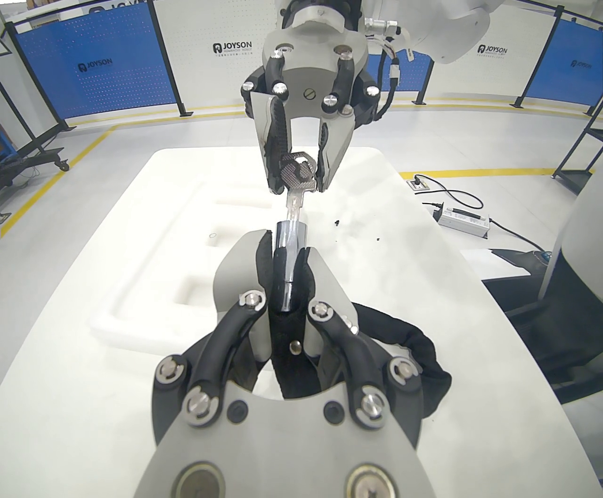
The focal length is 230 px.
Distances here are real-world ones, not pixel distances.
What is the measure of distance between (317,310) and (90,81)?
364.3 cm

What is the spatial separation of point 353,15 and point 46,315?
45.4 centimetres

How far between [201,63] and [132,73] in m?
0.766

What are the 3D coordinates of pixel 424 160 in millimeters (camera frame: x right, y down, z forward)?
(1122, -763, 1813)

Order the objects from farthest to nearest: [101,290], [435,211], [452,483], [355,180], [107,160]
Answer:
[107,160], [435,211], [355,180], [101,290], [452,483]

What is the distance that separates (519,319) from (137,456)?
2.637 feet

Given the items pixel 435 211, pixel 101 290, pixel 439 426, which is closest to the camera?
pixel 439 426

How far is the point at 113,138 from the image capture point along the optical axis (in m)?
2.273

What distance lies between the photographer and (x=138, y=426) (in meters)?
0.193

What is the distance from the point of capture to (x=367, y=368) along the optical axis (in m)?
0.069

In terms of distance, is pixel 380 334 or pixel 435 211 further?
pixel 435 211

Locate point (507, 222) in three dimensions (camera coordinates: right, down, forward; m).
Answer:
(1.335, -0.188, 1.299)

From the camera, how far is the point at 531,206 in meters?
1.400

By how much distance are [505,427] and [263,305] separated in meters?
0.283

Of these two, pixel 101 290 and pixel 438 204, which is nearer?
pixel 101 290

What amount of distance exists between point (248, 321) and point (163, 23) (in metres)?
3.185

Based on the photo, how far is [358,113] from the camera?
0.145 meters

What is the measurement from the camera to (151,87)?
7.820 feet

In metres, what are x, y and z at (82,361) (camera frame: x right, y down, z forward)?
(-0.224, 0.117, 0.230)

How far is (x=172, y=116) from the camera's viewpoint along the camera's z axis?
8.573 ft

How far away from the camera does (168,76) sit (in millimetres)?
2322

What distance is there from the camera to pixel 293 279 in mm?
113

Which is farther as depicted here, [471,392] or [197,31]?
[197,31]
